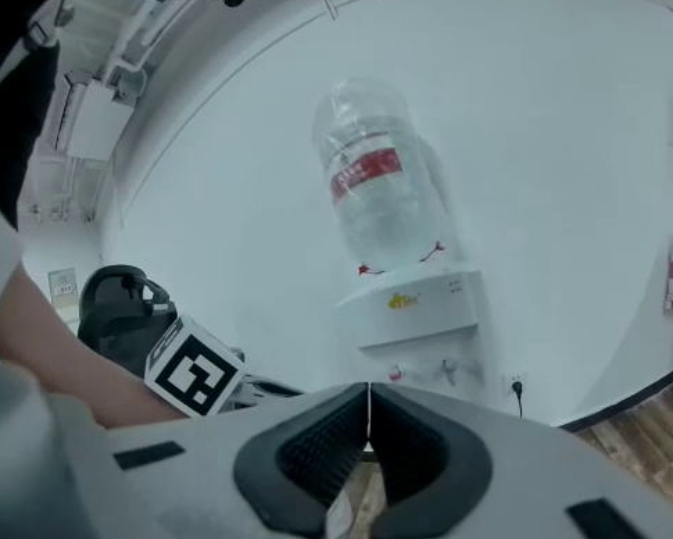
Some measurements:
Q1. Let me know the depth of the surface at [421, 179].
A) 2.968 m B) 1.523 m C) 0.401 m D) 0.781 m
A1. C

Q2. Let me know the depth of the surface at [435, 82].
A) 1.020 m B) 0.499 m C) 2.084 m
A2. B

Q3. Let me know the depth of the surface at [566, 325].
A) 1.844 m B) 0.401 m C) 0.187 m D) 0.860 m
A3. B

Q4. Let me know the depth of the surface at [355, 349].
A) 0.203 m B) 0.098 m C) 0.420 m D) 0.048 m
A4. C

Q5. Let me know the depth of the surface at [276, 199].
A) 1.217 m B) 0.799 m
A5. B

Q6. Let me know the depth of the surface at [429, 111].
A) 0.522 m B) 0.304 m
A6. A

